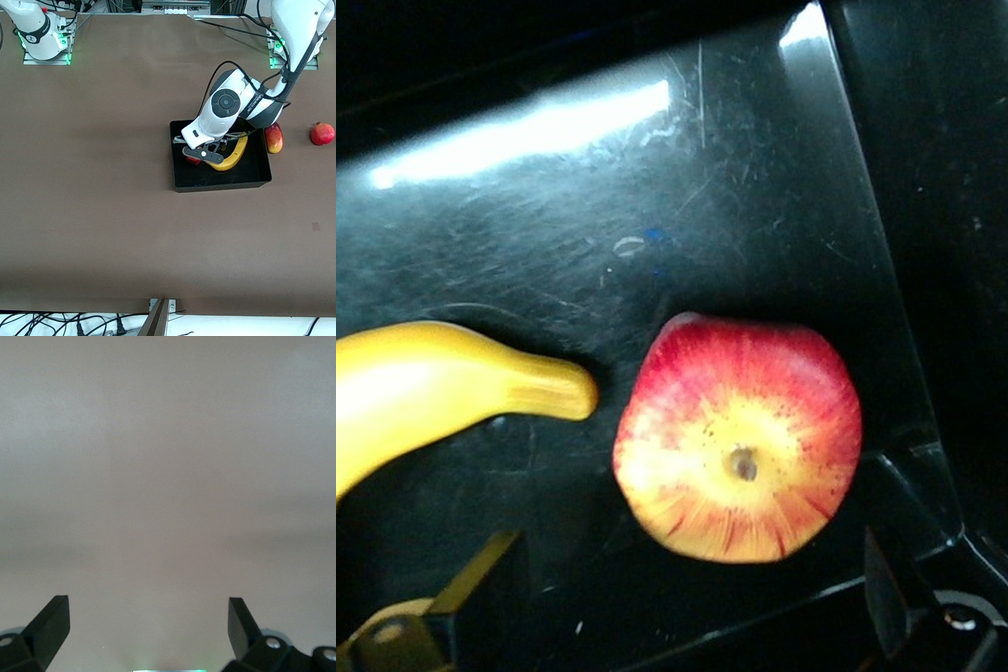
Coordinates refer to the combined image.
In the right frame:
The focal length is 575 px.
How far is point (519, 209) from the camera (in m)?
0.185
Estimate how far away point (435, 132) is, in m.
0.177
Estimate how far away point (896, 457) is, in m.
0.219
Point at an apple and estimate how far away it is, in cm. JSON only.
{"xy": [740, 438], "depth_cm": 14.2}
